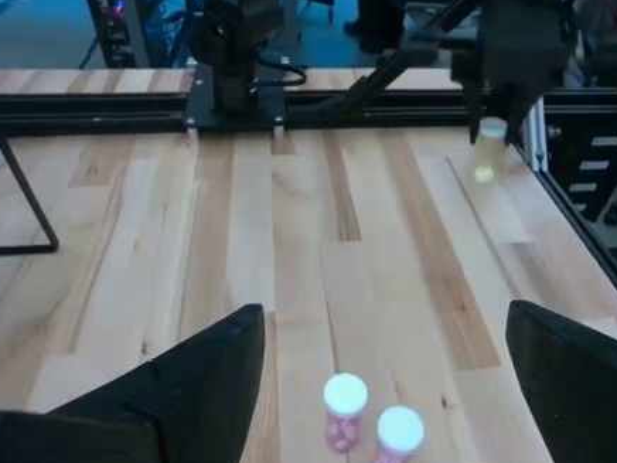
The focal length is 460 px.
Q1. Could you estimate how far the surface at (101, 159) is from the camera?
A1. 55.7 cm

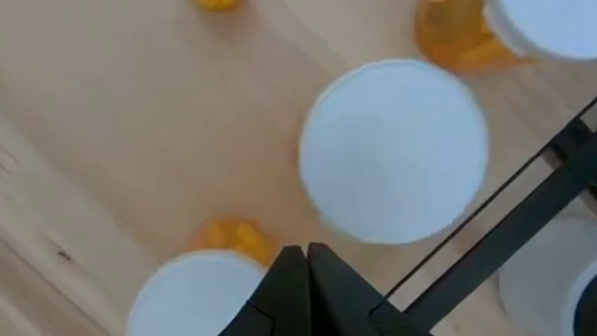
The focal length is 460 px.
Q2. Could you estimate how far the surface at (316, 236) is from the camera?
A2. 18.0 cm

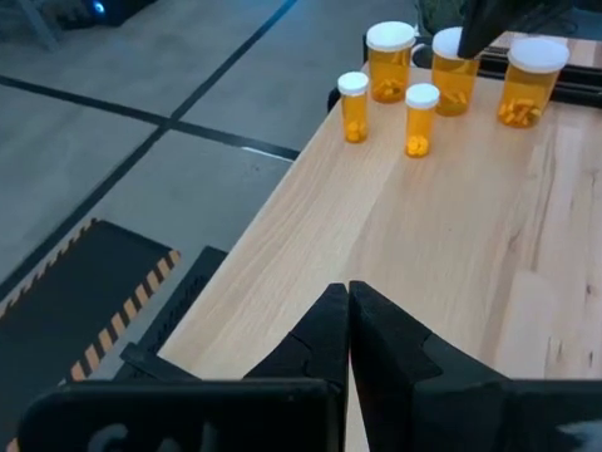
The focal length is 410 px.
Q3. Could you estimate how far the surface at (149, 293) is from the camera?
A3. 148.1 cm

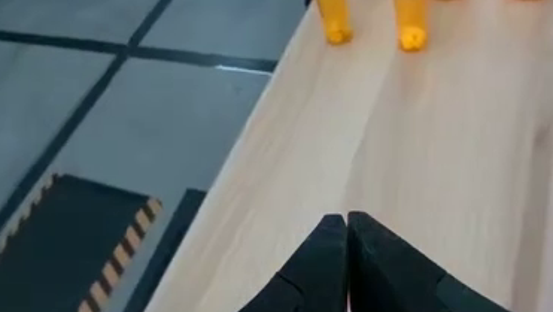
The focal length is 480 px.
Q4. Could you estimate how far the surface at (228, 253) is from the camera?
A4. 30.1 cm

